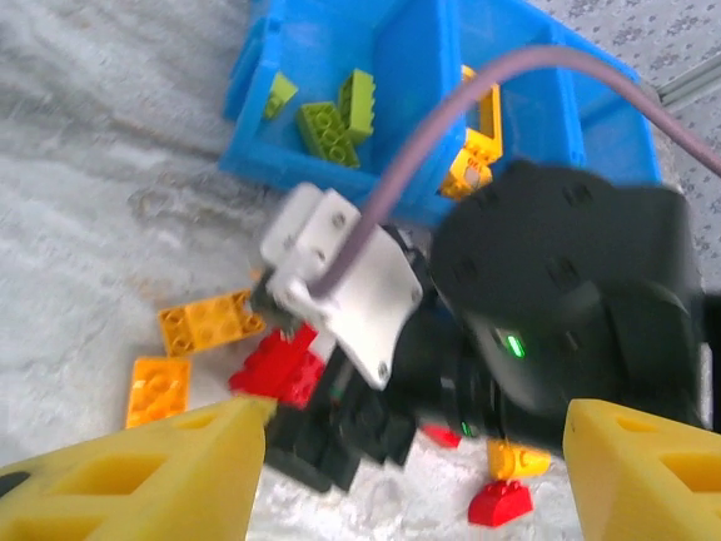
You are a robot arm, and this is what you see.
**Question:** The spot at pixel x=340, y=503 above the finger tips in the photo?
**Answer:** no

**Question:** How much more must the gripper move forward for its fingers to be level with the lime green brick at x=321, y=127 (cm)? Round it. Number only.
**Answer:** 34

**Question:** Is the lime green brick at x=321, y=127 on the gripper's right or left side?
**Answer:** left

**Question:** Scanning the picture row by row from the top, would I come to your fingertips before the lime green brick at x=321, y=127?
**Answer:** no

